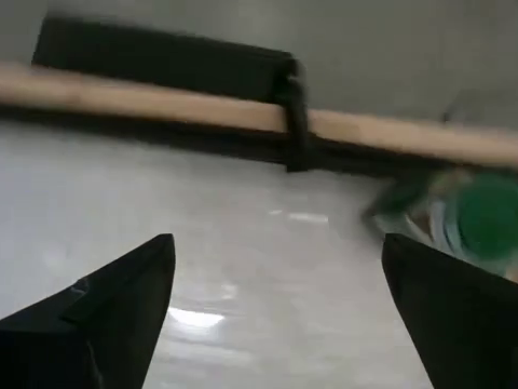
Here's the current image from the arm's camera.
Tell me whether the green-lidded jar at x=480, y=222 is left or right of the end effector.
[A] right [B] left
[A] right

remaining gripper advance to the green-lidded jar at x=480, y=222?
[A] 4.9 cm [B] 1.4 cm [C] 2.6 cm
[A] 4.9 cm

